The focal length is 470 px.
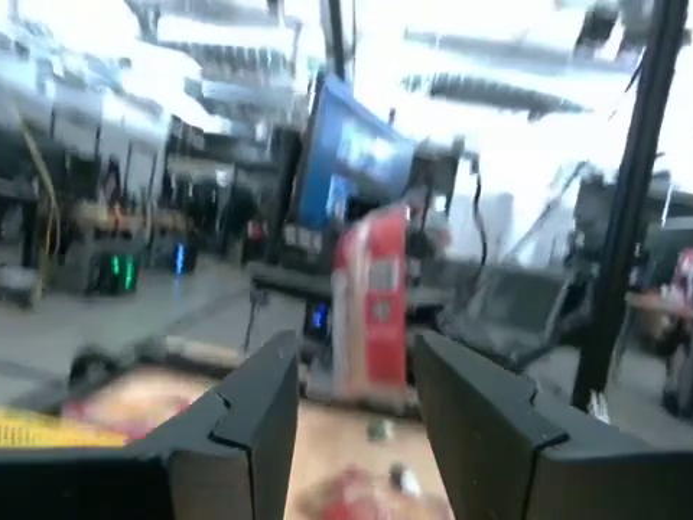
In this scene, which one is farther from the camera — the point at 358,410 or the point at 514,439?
the point at 358,410

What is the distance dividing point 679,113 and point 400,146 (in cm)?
387.6

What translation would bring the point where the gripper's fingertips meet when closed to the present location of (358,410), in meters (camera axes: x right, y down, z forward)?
(0.017, 0.225, 0.652)

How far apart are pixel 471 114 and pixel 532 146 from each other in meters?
0.611

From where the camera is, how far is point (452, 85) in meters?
4.173

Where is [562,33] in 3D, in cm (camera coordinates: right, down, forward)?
(179.6, -189.2, 405.0)

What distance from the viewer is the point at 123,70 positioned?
15.123 ft

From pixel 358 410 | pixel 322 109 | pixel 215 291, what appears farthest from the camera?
pixel 215 291

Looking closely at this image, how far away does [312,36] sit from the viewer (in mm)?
4652

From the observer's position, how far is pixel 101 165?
4.656 m

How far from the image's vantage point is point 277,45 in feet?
15.408

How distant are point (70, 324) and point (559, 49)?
14.876ft

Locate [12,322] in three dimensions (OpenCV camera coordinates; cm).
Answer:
(-236.8, 44.4, 311.5)

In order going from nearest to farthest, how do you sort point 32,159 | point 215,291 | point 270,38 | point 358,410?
point 358,410, point 32,159, point 270,38, point 215,291

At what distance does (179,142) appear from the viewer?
5.040m

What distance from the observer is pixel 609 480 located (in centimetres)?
4.8

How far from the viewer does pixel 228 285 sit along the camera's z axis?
5.420 meters

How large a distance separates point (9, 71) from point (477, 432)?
18.547 ft

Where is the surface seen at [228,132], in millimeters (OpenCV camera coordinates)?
(-1285, -1388, 5009)

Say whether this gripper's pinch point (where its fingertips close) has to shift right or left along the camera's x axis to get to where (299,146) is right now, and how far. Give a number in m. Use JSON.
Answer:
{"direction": "left", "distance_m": 0.123}

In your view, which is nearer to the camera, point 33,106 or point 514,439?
point 514,439

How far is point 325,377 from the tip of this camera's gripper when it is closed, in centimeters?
74.6

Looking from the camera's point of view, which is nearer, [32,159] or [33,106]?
[32,159]

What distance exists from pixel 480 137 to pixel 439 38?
0.923 meters

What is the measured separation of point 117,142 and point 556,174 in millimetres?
4360

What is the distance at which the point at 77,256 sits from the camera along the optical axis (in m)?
4.129

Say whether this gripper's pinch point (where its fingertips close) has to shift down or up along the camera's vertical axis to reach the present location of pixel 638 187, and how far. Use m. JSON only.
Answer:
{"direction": "up", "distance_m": 0.129}
